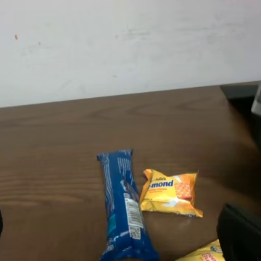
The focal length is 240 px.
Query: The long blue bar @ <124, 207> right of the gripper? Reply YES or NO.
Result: YES.
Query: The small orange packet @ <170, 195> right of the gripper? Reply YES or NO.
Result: YES.
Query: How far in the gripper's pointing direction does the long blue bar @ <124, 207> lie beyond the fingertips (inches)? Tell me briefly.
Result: Estimated 4.7 inches.
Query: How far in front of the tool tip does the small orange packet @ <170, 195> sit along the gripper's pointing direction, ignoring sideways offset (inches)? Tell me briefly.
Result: That'd be 5.7 inches.
